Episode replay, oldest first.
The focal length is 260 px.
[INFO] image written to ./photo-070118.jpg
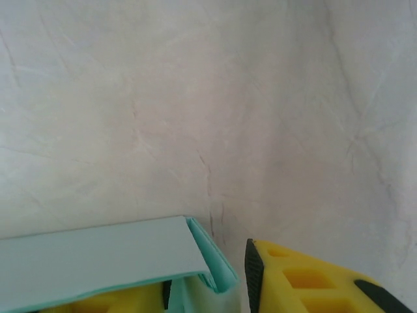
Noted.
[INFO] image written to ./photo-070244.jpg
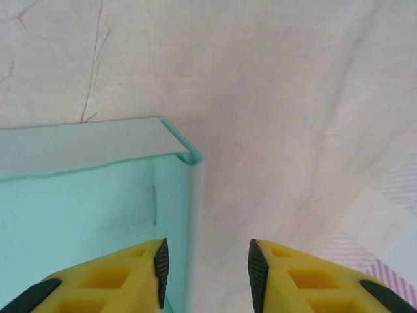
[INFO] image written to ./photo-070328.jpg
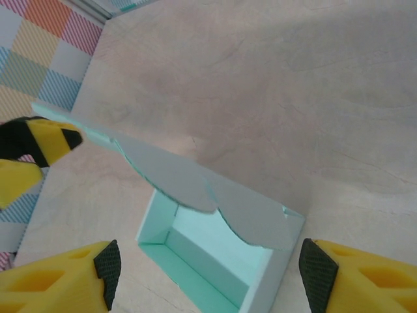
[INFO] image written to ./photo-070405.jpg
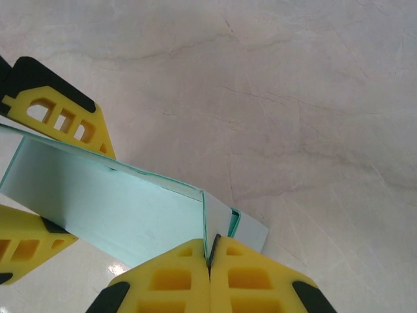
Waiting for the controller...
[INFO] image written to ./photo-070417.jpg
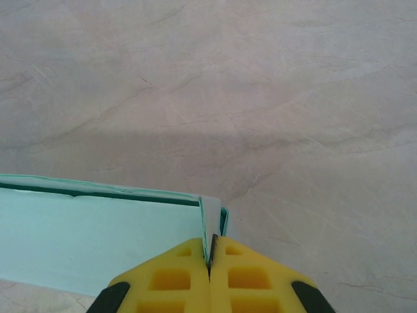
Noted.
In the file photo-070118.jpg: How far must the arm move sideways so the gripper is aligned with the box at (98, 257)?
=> The side offset from the fingertips to the box at (98, 257) works out to 31 millimeters left.
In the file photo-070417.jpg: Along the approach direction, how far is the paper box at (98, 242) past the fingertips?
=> The fingertips would draw level with the paper box at (98, 242) after a forward move of 7 millimeters.
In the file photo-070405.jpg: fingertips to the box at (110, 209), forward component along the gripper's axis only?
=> The fingertips would draw level with the box at (110, 209) after a forward move of 34 millimeters.
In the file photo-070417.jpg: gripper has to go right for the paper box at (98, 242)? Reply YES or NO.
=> NO
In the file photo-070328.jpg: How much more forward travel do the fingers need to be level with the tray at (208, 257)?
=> Along the tool axis, the tray at (208, 257) sits beyond the tool tip by 124 millimeters.
